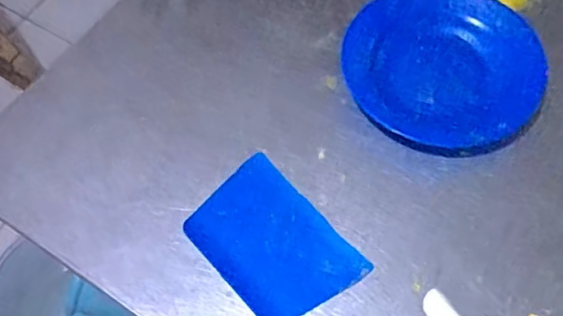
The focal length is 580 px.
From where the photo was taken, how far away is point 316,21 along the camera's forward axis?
0.56m

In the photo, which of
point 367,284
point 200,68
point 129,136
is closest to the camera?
point 367,284

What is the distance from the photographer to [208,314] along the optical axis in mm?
409

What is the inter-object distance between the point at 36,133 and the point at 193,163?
0.14m

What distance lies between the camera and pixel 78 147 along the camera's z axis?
47.7 centimetres

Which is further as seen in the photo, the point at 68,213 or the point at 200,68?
the point at 200,68

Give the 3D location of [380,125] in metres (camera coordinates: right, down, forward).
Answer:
(0.082, -0.025, 0.489)

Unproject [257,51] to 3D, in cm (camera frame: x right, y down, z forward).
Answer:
(-2.2, -9.3, 54.2)

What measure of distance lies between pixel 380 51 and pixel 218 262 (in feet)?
0.74

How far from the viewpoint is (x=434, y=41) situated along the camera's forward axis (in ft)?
1.70

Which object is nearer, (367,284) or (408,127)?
(367,284)

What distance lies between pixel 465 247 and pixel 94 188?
29.3 cm

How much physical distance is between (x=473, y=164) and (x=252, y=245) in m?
0.19

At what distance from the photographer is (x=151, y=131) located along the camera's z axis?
48.8 centimetres

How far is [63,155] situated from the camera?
47.4cm

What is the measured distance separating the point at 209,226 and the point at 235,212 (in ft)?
0.08

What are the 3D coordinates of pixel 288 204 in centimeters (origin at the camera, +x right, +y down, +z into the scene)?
(0.6, 3.9, 46.1)

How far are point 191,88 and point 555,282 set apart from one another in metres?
0.34

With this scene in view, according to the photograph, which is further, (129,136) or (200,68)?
(200,68)

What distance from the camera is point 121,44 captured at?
542 millimetres

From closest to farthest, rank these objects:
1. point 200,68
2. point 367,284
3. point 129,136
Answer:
point 367,284, point 129,136, point 200,68

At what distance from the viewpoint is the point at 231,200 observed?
459 millimetres

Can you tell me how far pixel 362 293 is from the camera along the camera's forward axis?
1.388 feet
